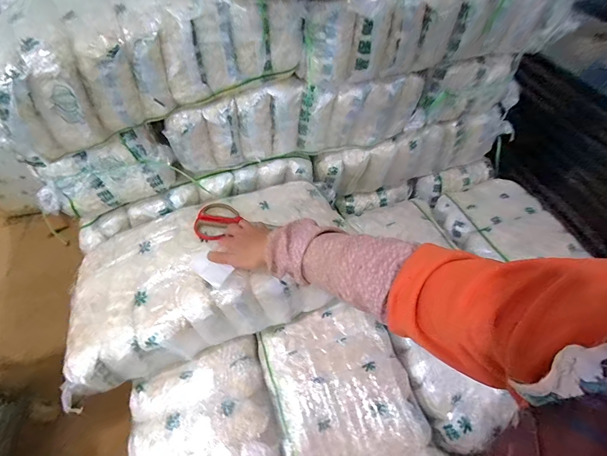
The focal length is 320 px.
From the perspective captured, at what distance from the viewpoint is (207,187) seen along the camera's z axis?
0.777 m

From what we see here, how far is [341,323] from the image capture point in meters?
0.724

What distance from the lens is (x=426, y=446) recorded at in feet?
1.987

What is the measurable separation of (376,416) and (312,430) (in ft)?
0.417

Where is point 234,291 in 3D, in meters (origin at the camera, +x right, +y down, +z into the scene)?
(-0.125, 0.115, 0.585)

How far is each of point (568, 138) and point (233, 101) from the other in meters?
1.086

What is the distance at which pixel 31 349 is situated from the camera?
4.315 feet

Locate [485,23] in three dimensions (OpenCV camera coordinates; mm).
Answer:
(370, -416, 654)

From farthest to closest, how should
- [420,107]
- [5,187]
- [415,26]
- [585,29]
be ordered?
[5,187]
[585,29]
[420,107]
[415,26]

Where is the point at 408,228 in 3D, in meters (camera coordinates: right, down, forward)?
(0.285, 0.001, 0.878)

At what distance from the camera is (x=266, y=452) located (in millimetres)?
617

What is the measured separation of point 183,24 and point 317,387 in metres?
0.723

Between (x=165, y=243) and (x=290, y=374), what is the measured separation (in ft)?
1.235

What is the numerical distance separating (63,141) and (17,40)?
0.509ft

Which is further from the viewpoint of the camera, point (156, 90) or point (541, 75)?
point (541, 75)

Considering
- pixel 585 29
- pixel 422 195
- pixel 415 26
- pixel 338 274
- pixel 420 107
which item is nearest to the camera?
pixel 338 274

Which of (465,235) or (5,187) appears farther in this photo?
(5,187)

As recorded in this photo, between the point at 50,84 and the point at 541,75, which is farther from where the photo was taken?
the point at 541,75

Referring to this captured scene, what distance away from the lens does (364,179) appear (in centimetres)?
93.4

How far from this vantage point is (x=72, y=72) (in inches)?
19.81

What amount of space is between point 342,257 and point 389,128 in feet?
1.624

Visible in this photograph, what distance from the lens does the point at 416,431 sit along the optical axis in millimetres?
618

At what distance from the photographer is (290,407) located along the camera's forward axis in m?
0.652
